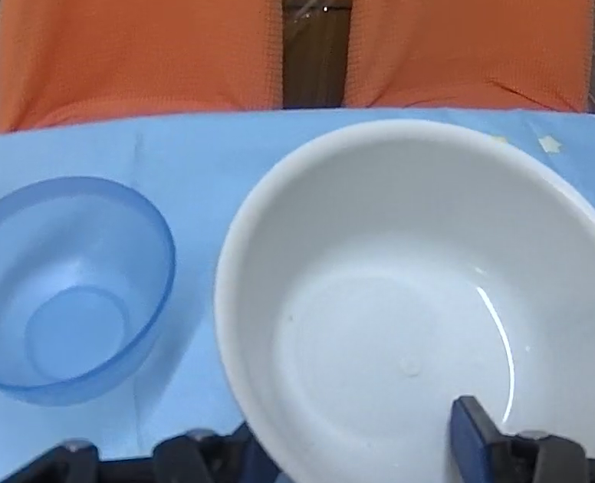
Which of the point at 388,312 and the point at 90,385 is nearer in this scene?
the point at 388,312

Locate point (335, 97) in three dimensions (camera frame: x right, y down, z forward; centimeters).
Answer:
(6.3, -25.6, 99.4)

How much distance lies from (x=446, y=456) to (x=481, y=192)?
0.073 metres

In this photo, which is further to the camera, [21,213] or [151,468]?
[21,213]

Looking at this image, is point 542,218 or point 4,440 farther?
point 4,440

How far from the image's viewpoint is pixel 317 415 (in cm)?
14.2

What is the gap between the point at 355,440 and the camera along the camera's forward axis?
0.142 m

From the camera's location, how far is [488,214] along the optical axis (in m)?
0.154

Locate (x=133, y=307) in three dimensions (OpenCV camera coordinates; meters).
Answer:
(-0.072, 0.028, 0.241)

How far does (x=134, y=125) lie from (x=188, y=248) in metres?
0.101

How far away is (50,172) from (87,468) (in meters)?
0.242

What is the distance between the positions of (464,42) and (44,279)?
0.670m

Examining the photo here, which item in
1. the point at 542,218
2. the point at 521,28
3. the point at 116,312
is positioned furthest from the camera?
the point at 521,28

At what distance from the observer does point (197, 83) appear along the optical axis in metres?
0.695

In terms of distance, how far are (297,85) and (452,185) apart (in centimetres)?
86.5

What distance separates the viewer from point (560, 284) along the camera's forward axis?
14.8 centimetres

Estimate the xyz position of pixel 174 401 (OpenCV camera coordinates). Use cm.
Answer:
(-4.9, 6.1, 21.4)

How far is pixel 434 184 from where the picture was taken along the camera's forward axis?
15.1 cm

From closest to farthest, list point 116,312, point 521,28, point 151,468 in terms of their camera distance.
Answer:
point 151,468
point 116,312
point 521,28

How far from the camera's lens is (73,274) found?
0.250 m

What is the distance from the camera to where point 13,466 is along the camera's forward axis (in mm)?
190

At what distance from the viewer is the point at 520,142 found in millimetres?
334

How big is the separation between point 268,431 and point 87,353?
14.4 centimetres
